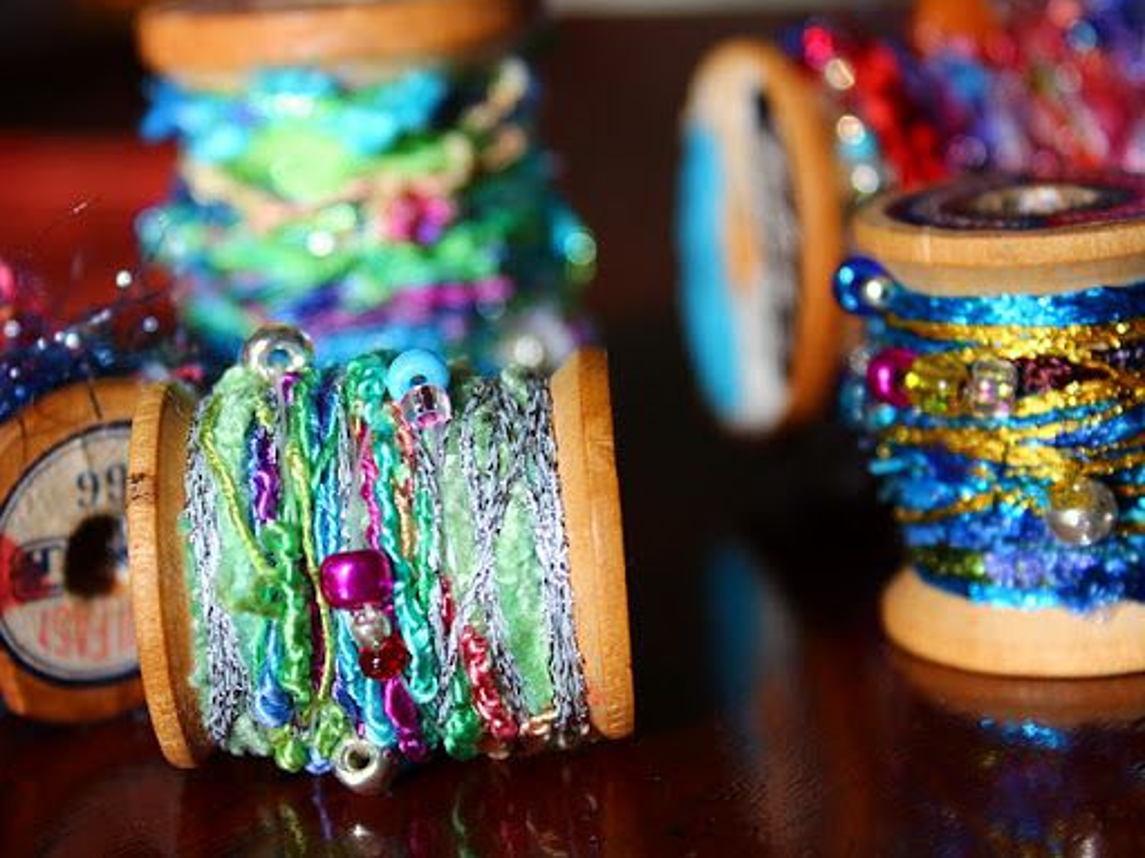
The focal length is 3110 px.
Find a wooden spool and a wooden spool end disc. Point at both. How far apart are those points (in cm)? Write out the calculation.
Wooden spool: at (581, 538), depth ≈ 19.3 cm
Wooden spool end disc: at (758, 238), depth ≈ 26.0 cm
Difference across the image ≈ 2.8 cm
Depth difference = 26.0 - 19.3 = 6.7 cm
Straight-line distance = sqrt(difference across the image^2 + depth difference^2) = sqrt(2.8^2 + 6.7^2) = 7.3 cm
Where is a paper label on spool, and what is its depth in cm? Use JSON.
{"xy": [742, 260], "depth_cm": 26.8}
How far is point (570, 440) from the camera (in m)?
0.195
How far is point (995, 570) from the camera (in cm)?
20.8
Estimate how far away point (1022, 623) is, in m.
0.209
